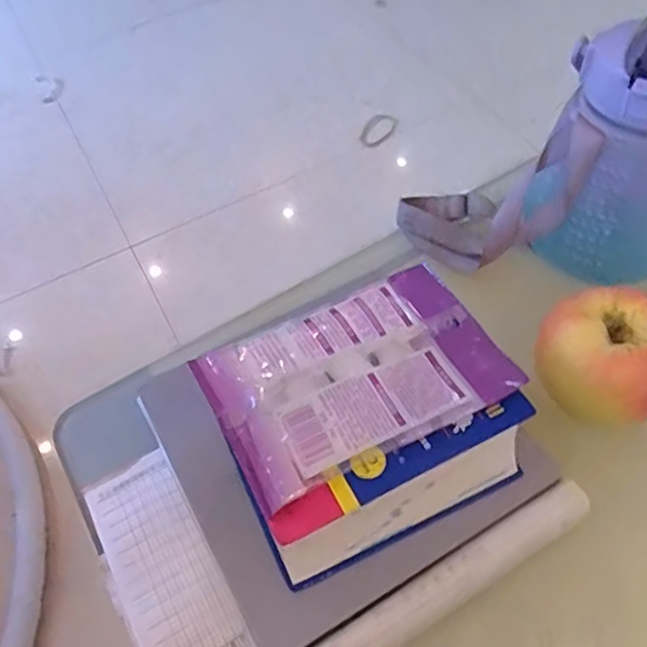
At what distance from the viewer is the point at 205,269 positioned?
4.156 ft

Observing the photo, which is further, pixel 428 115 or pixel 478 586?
pixel 428 115

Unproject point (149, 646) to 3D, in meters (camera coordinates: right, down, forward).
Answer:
(-0.097, 0.180, 0.349)

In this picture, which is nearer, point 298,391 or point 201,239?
point 298,391

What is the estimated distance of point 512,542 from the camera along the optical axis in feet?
1.15

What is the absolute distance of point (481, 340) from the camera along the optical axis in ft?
1.17

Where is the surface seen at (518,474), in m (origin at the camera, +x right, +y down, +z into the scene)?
(0.114, 0.088, 0.366)

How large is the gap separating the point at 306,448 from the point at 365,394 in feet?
0.14

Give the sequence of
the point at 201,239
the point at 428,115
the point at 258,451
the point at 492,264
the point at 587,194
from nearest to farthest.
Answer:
the point at 258,451
the point at 587,194
the point at 492,264
the point at 201,239
the point at 428,115

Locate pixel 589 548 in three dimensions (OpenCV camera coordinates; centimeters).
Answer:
(15.7, 13.3, 36.9)

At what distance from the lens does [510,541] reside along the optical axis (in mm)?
349

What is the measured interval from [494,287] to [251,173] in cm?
117.4

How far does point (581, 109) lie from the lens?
16.16 inches

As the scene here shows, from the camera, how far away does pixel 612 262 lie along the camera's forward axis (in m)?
0.45

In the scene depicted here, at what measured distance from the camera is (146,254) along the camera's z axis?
119.5 cm

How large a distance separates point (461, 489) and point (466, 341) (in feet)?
0.28

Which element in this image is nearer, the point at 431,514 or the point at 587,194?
the point at 431,514

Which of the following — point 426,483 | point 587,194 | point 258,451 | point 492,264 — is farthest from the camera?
point 492,264

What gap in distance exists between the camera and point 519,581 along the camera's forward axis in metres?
0.36

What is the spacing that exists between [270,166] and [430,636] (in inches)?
55.83

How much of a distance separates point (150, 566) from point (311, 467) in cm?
14.4

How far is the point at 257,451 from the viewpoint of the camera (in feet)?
1.02

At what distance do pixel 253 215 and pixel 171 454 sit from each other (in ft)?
2.94
